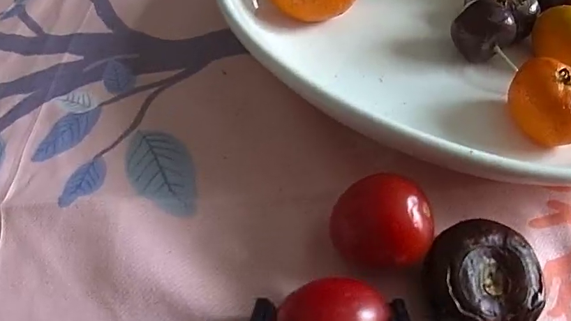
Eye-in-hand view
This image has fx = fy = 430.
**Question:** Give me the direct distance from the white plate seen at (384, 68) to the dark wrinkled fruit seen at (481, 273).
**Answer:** 4 inches

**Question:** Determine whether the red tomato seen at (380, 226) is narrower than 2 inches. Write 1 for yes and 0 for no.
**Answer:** 1

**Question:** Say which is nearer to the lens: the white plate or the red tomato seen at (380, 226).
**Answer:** The red tomato

